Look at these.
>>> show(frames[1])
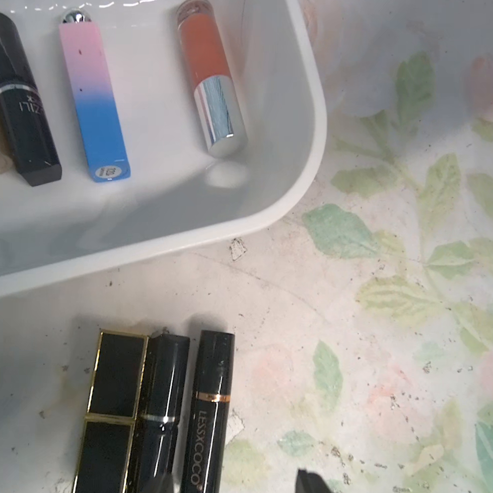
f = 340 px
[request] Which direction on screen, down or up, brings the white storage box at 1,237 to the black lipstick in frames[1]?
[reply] down
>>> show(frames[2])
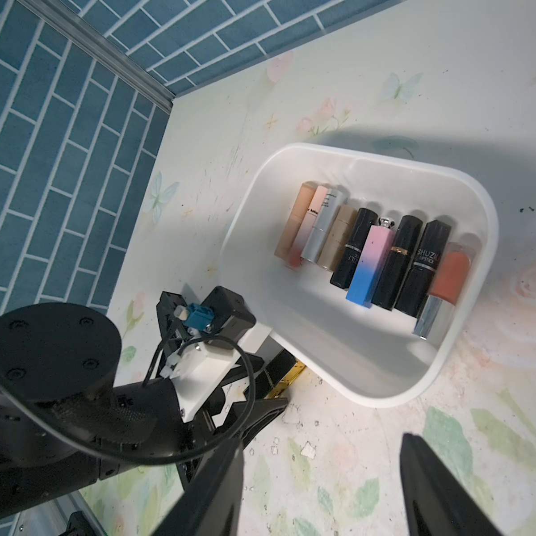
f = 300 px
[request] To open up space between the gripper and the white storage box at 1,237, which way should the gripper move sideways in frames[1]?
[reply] right
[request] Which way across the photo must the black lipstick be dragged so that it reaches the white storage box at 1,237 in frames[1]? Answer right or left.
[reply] left
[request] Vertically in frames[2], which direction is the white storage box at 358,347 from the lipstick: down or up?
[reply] down
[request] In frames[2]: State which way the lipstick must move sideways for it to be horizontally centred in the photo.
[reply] left
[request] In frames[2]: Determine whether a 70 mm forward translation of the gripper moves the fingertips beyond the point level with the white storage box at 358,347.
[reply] No.
